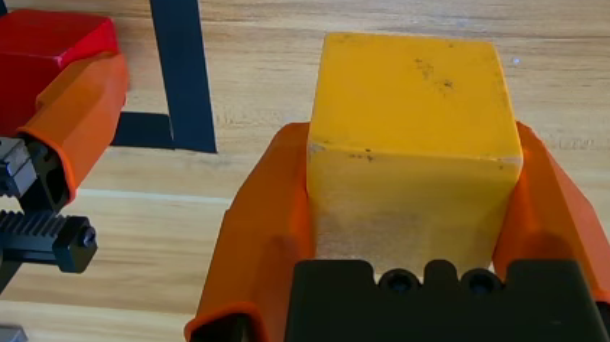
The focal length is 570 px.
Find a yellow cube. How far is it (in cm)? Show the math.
Location: (415, 159)
Endpoints: (308, 150), (520, 160)
Size in the image = sqrt((520 - 308)^2 + (160 - 150)^2) = 212 px
Actual size: about 4.2 cm
Depth = focal length * actual size / size in the image = 570 * 4.2 / 212 = 11.3 cm
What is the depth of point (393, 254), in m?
0.127
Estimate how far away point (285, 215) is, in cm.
10.5
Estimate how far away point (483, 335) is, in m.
0.072
